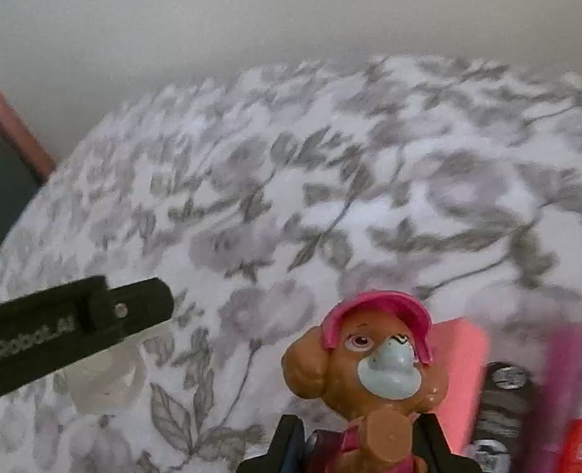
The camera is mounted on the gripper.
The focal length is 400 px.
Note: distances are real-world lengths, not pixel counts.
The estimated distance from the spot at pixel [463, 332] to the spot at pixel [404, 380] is 0.074 metres.
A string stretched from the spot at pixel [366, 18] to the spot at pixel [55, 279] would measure 0.469 metres.
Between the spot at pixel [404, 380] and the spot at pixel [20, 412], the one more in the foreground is the spot at pixel [404, 380].
